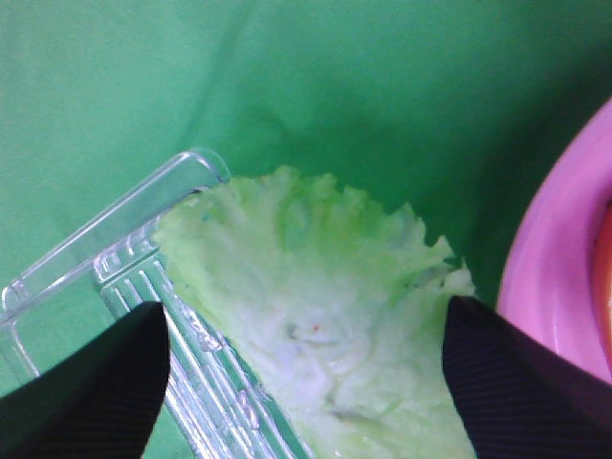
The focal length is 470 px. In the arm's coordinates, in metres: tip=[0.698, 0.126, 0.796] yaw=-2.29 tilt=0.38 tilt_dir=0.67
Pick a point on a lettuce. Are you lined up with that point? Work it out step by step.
Lettuce: pixel (287, 249)
Where the gripper would land: (318, 312)
Error right in the picture ≈ -0.010 m
Error up in the picture ≈ 0.017 m
Picture right, in the arm's axes = (cos(yaw), sin(yaw)) = (cos(-2.29), sin(-2.29)) = (-0.659, -0.752)
Picture up, in the arm's axes = (-sin(yaw), cos(yaw)) = (0.752, -0.659)
Move = error right * picture right + error up * picture up = -0.010 * (-0.659, -0.752) + 0.017 * (0.752, -0.659) = (0.019, -0.004) m
New position = tip + move = (0.698, 0.126) + (0.019, -0.004) = (0.717, 0.122) m
Distance to move = sqrt(0.019^2 + (-0.004)^2) = 0.019 m
Lined up (within 0.02 m)? 0.019 < 0.02, so yes
